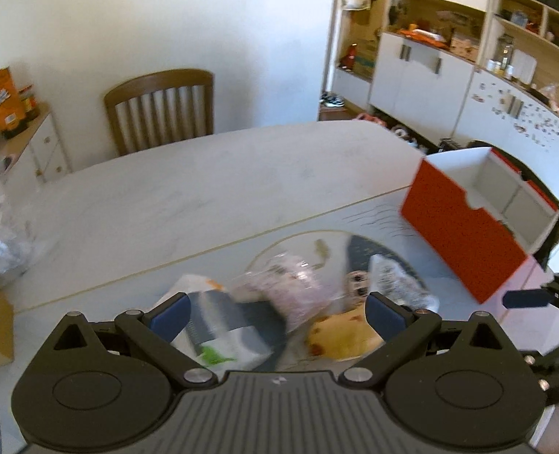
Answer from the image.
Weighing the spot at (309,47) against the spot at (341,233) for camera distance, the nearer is the spot at (341,233).
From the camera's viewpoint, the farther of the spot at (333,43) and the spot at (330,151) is the spot at (333,43).
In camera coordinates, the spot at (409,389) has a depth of 5.1 cm.
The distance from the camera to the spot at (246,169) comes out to 47.1 cm.
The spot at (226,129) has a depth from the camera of 122.6 cm.
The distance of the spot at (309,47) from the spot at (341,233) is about 113.2 cm.
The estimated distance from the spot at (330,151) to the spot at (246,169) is 18.6 cm.
